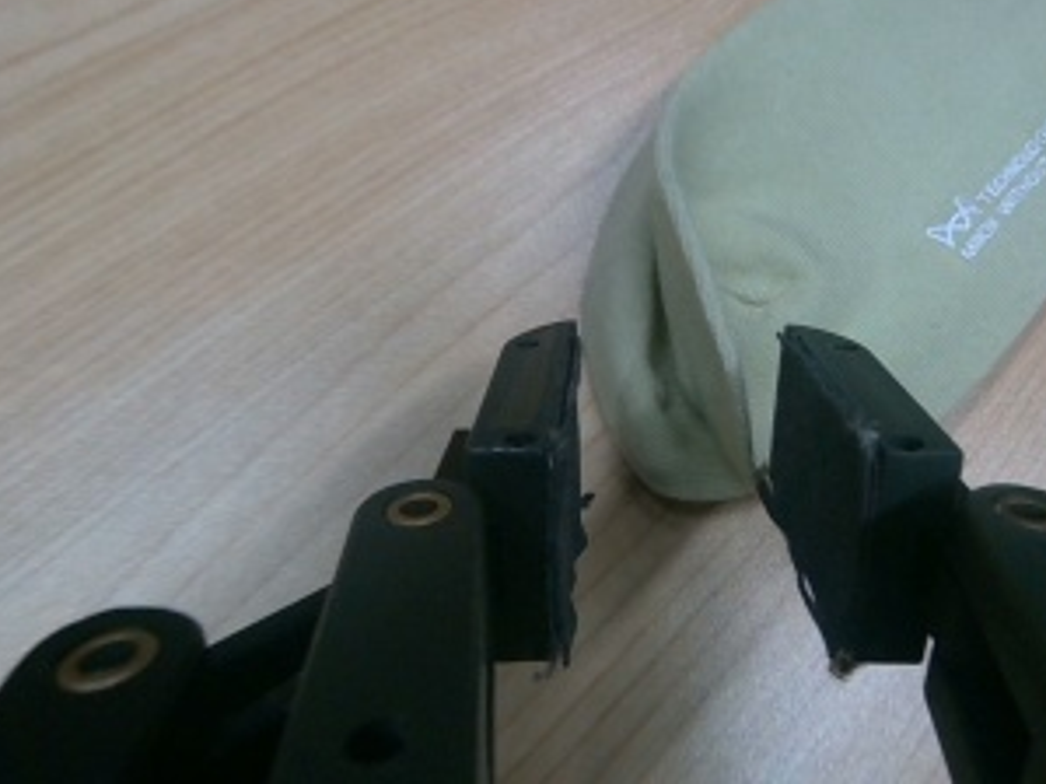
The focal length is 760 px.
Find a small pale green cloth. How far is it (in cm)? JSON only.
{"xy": [911, 131], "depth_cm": 15.3}
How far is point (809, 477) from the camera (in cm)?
8.7
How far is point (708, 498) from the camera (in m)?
0.125
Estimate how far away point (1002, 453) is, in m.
0.137
